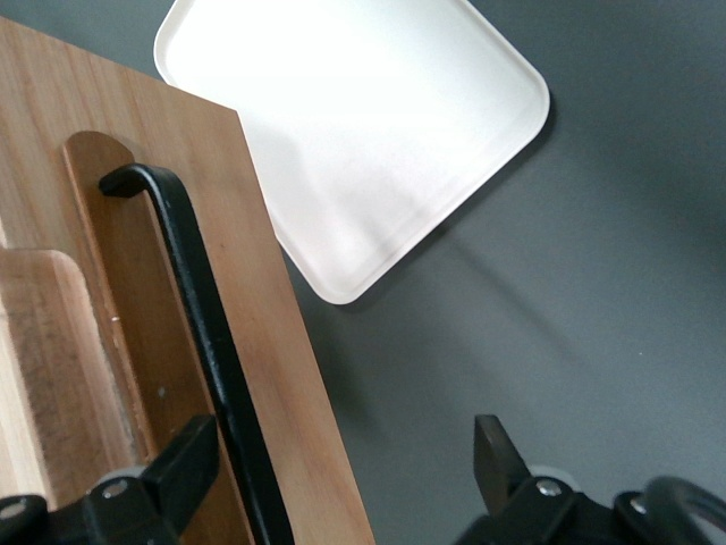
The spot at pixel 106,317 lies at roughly 14.8 cm from the camera.
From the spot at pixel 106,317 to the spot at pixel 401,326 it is 29.8 cm.
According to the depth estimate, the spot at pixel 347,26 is 40.9 cm from the camera.
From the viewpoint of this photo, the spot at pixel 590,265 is 34.5 cm away.
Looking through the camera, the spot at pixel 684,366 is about 32.4 cm away.
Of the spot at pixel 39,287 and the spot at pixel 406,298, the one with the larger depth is the spot at pixel 406,298.
